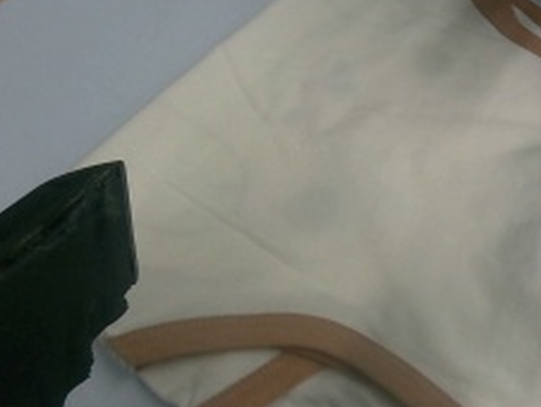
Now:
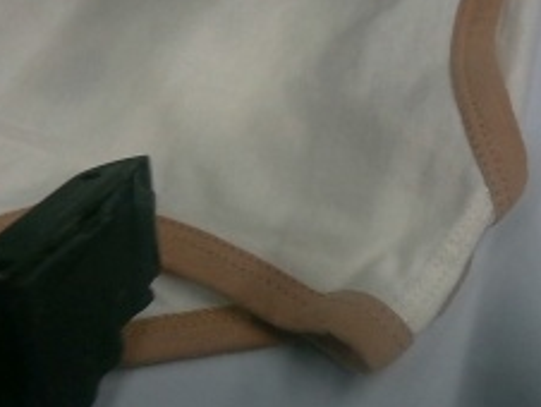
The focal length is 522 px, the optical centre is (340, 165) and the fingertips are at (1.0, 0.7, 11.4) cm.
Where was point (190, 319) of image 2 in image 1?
out of view
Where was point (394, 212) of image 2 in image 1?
out of view
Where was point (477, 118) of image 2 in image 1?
out of view
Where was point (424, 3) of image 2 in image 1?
out of view
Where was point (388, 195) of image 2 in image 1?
out of view
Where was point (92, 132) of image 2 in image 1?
[326, 261]
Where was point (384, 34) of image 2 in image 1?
out of view
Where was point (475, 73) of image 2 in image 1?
out of view
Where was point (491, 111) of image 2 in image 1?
out of view
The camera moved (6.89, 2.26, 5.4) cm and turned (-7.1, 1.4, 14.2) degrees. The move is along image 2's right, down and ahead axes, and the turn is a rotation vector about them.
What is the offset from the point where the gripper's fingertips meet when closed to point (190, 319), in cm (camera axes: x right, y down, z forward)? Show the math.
Same point in image 1: out of view, so can't triangulate
Depth by eye: about 12.3 cm
Right of the camera = (x - centre x) * depth / focal length = (190 - 340) * 12.3 / 522 = -3.5 cm
Down from the camera = (y - centre y) * depth / focal length = (319 - 165) * 12.3 / 522 = 3.6 cm
From the fingertips = (right, down, depth) - fingertips = (-3.5, 3.6, 12.3) - (1.0, 0.7, 11.4) = (-4.5, 2.9, 0.9) cm
Between the fingers? no
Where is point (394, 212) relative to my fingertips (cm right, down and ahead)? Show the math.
Same point in image 1: out of view, so can't triangulate
Depth by eye: about 13.5 cm
Right of the camera = (x - centre x) * depth / focal length = (394 - 340) * 13.5 / 522 = 1.4 cm
Down from the camera = (y - centre y) * depth / focal length = (212 - 165) * 13.5 / 522 = 1.2 cm
From the fingertips = (right, down, depth) - fingertips = (1.4, 1.2, 13.5) - (1.0, 0.7, 11.4) = (0.4, 0.5, 2.1) cm
Between the fingers? no
